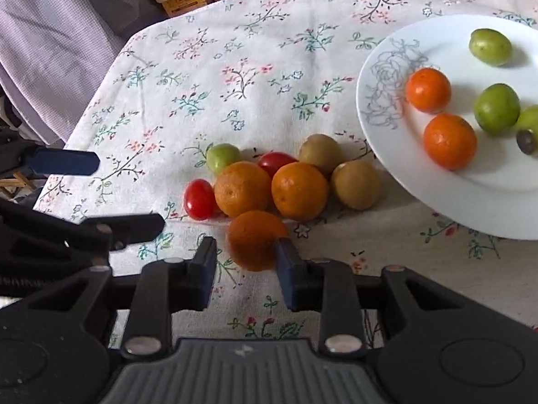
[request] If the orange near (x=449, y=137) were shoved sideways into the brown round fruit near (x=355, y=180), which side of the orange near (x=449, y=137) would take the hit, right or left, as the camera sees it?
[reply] Left
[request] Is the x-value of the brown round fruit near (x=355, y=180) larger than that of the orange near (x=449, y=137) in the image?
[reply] No
